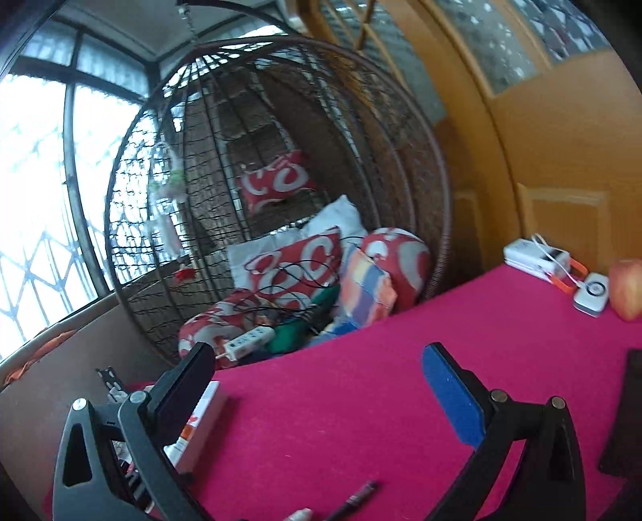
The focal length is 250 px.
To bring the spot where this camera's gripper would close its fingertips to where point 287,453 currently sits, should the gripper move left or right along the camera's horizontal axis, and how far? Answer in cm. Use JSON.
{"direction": "left", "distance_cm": 4.2}

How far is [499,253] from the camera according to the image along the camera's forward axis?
0.51 meters

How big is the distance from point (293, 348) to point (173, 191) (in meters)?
0.58

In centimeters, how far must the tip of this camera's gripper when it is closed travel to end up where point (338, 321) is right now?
48.9

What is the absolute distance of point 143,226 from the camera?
699 mm

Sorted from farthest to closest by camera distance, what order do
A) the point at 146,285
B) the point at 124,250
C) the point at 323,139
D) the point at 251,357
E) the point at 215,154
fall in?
the point at 323,139, the point at 215,154, the point at 146,285, the point at 124,250, the point at 251,357

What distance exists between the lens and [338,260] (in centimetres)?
87.5

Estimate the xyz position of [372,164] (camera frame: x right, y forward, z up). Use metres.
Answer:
(0.207, 0.868, 0.405)

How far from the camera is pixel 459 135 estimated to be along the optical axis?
1.534 feet

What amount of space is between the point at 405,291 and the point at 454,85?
48.8 cm

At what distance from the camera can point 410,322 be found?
0.42 meters

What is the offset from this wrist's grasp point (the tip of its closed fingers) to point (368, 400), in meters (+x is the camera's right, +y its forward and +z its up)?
(0.066, 0.169, -0.140)

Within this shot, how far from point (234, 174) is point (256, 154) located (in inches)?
5.03

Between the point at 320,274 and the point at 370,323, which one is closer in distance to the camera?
the point at 370,323

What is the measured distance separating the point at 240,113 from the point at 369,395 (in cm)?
113.6

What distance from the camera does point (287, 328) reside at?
606 mm

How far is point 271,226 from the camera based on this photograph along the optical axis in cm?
108.9

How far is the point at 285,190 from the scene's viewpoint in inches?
37.57

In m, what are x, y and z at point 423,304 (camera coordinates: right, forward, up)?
(0.205, 0.452, -0.067)

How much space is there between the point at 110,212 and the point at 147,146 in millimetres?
265

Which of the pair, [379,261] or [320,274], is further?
[320,274]

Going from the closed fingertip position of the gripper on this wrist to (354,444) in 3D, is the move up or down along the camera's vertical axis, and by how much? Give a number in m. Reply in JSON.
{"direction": "down", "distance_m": 0.170}

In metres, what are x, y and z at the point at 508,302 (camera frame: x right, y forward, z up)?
(0.323, 0.326, -0.054)

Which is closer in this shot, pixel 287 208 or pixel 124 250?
pixel 124 250

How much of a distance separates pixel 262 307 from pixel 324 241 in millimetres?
326

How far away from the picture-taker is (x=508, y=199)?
41.4 centimetres

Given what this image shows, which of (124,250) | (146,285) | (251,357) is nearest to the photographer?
(251,357)
